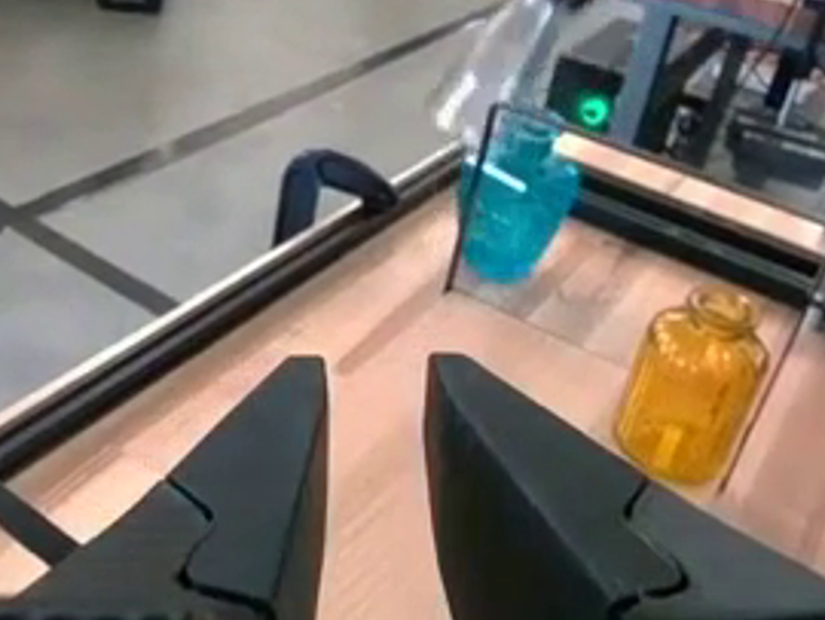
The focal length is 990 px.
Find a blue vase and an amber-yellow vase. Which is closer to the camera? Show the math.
Blue vase: pixel (517, 190), depth: about 71.2 cm
Amber-yellow vase: pixel (701, 358), depth: about 50.4 cm
Compare the depths: 50.4 < 71.2
Answer: amber-yellow vase
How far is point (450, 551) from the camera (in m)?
0.092
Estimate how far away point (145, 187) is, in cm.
265.2
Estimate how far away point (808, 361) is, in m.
0.715
